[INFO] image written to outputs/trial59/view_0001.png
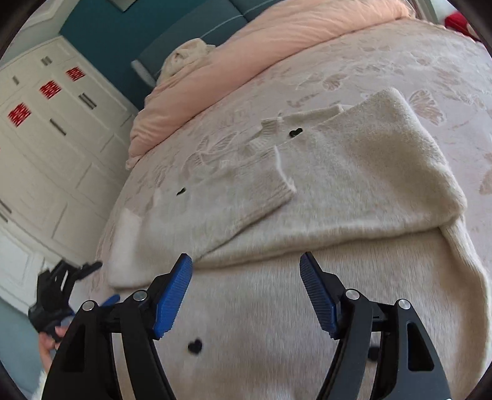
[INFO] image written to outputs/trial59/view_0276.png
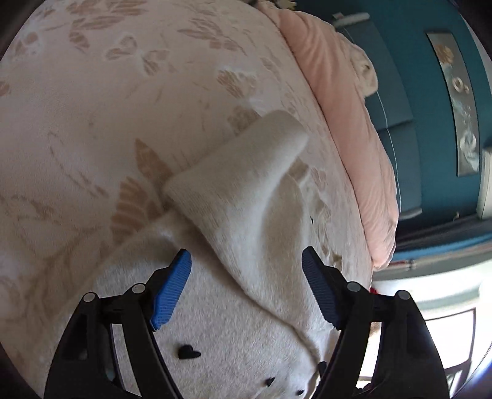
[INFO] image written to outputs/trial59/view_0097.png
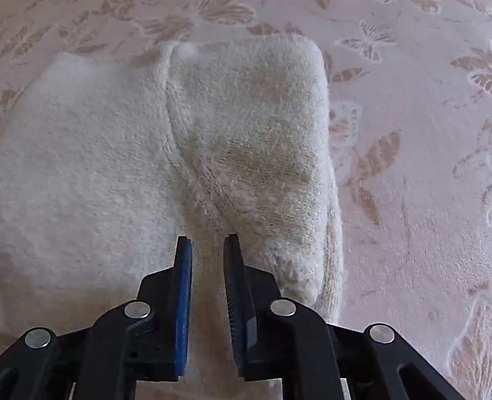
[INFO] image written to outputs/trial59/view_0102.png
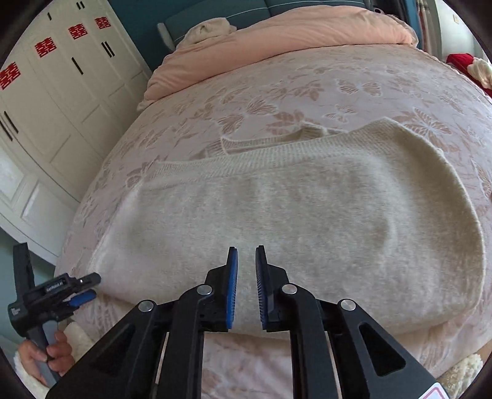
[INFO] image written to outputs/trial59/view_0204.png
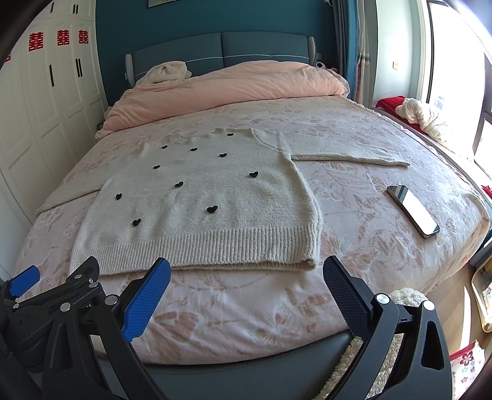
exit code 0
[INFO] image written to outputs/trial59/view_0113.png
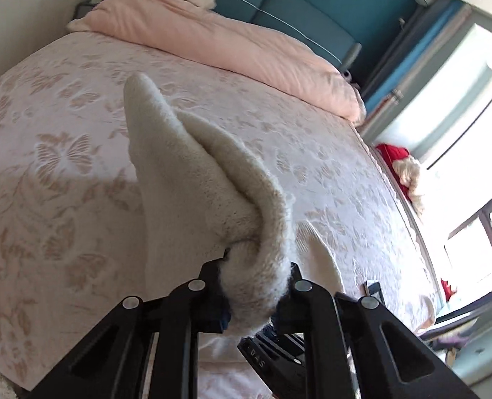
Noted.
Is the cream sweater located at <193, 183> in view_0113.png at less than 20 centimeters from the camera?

Yep.

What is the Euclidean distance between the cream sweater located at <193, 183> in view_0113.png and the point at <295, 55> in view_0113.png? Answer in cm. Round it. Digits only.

133

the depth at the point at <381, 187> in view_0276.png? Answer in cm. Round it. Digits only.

77

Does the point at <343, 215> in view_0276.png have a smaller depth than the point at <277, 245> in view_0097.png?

Nope.

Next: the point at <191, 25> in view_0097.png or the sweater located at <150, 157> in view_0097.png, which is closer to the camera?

sweater located at <150, 157> in view_0097.png

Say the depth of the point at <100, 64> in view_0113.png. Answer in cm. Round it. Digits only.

45

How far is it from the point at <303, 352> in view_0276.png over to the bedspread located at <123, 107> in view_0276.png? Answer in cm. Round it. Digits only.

40

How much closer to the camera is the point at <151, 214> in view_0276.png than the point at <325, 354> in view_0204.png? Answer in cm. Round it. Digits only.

6

